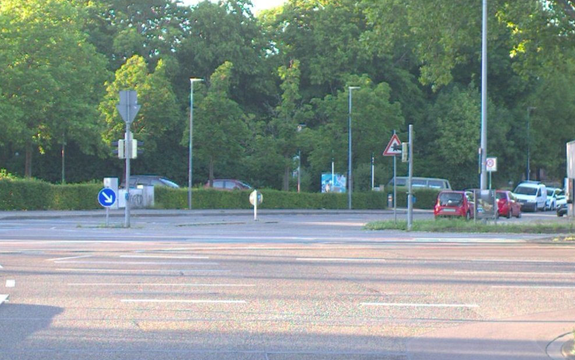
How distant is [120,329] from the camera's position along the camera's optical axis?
68.2 feet

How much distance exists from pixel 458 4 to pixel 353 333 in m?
45.7

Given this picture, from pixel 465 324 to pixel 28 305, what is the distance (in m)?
5.27

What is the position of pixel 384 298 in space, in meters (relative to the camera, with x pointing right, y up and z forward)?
(1.28, -1.54, 26.16)

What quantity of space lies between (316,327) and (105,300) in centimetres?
404

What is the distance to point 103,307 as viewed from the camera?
79.1 feet

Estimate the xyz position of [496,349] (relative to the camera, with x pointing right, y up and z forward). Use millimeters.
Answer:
(2076, -1664, 19788)

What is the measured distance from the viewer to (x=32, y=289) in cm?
2703

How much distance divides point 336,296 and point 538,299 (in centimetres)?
267

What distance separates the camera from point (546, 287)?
28.6 m

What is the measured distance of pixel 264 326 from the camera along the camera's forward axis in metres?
21.7

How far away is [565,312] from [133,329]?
20.8 feet

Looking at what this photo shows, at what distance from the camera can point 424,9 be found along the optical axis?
70860mm

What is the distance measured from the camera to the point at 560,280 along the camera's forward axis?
1176 inches

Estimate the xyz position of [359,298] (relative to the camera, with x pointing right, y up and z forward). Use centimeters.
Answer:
(94, -154, 2605)

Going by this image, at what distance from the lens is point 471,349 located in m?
19.8

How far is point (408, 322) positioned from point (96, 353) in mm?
6056

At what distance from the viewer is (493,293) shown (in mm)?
27531
